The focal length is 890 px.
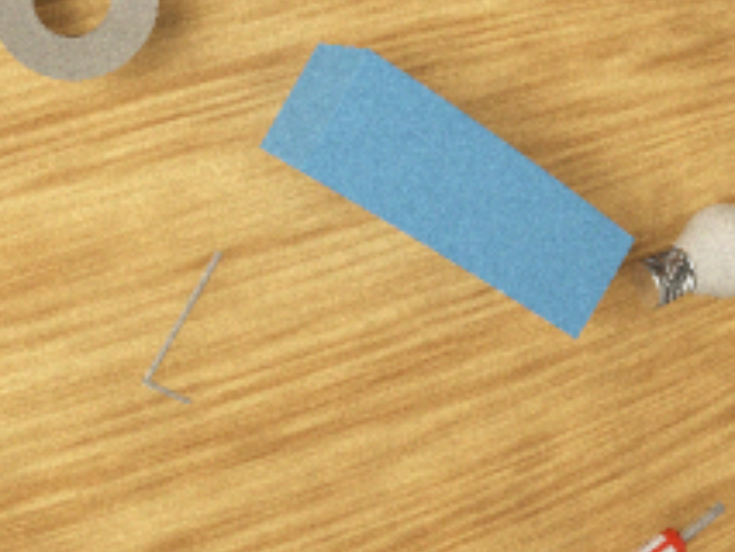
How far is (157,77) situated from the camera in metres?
0.350

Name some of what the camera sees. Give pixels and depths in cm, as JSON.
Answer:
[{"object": "block", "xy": [446, 184], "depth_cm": 34.6}, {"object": "hex key", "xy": [177, 332], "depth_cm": 38.3}, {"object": "bulb", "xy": [705, 260], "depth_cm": 43.6}]

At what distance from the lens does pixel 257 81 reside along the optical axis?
14.42 inches

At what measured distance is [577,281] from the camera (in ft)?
1.255

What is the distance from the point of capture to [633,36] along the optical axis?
429 mm

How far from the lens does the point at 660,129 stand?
0.451m
